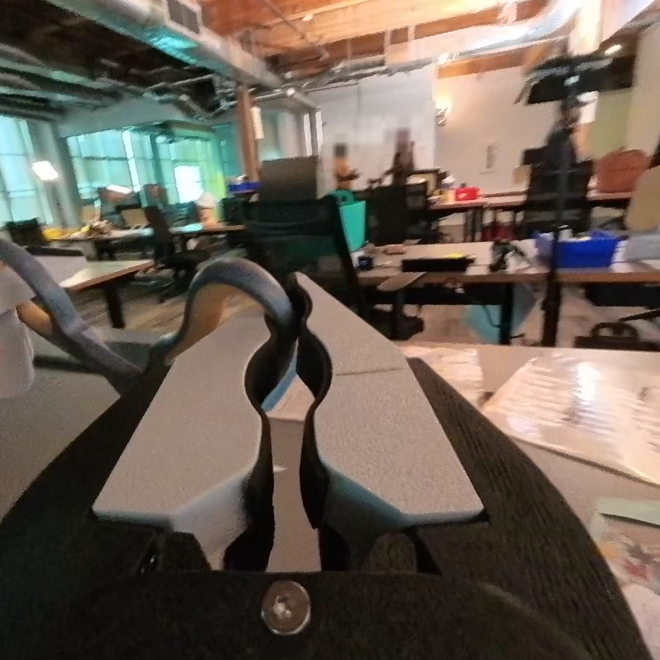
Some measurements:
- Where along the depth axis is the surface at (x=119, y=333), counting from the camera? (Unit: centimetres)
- 76.6 centimeters
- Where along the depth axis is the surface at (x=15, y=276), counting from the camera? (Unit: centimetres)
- 17.4 centimeters
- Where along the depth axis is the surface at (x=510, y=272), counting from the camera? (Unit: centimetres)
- 158.9 centimeters
